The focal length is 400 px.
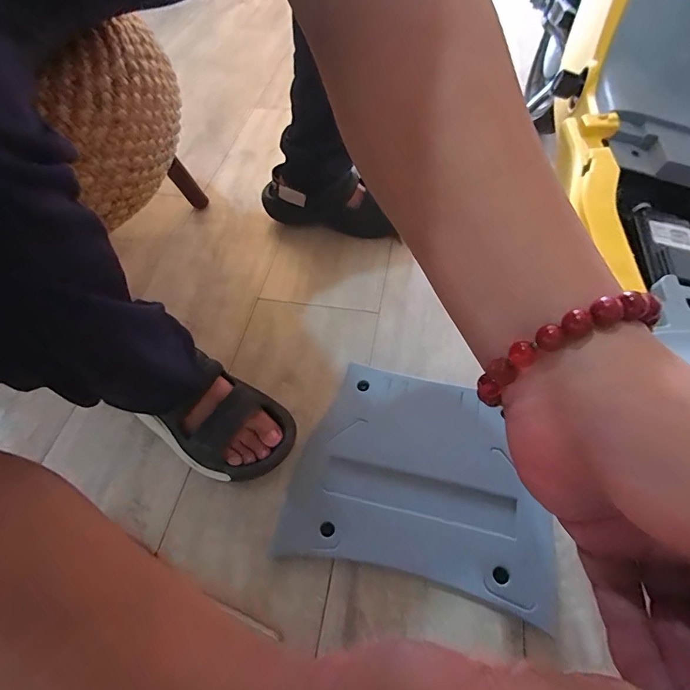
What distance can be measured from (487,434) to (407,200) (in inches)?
14.68

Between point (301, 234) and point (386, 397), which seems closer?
point (386, 397)

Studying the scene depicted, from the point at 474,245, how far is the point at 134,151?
0.484m

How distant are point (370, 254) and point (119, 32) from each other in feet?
1.438

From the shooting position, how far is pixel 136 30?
19.63 inches

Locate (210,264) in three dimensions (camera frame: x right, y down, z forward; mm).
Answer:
(-238, -143, 704)

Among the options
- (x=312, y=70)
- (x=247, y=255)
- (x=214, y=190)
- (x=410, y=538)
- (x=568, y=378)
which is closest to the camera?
(x=568, y=378)

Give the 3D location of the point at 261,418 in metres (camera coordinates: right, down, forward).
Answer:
(-0.104, 0.092, 0.497)

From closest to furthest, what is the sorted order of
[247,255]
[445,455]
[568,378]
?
[568,378], [445,455], [247,255]

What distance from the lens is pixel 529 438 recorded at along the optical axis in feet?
0.518

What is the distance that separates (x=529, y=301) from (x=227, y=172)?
84.3 cm

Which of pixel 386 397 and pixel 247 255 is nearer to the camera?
pixel 386 397

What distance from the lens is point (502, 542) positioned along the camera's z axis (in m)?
0.423

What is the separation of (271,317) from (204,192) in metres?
0.354

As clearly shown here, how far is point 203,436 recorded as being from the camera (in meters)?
0.479

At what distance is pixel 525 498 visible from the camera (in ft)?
1.449

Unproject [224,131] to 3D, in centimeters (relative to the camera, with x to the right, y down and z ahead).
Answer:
(-28.3, -50.3, 93.5)

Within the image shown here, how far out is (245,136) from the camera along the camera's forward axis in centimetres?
90.4

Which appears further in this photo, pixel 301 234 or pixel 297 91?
pixel 301 234

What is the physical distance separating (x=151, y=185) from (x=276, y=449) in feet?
1.286

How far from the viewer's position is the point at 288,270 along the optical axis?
27.13 inches

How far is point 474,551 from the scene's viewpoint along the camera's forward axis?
1.382ft

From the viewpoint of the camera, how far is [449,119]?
0.170m
